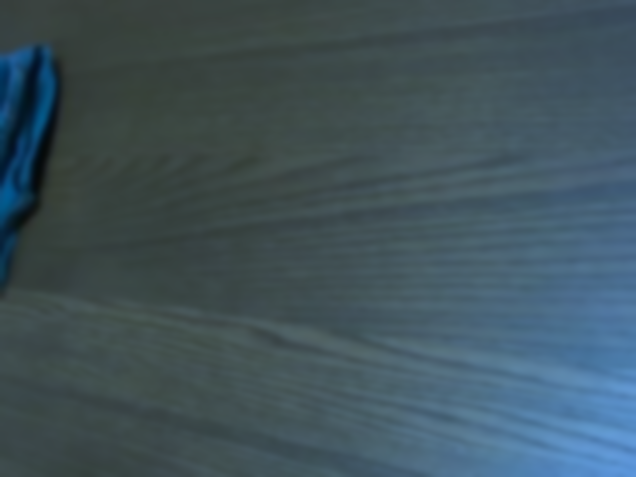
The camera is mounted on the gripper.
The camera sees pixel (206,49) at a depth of 58.6 cm.
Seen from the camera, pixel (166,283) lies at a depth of 52.3 cm.
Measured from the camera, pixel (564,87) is 44.3 cm away.
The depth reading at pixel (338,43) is 52.7 cm.
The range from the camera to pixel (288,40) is 55.0 cm.
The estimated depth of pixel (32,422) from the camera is 53.5 cm.
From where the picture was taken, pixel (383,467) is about 41.1 cm away.
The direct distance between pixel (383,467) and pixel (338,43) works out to 29.7 cm.
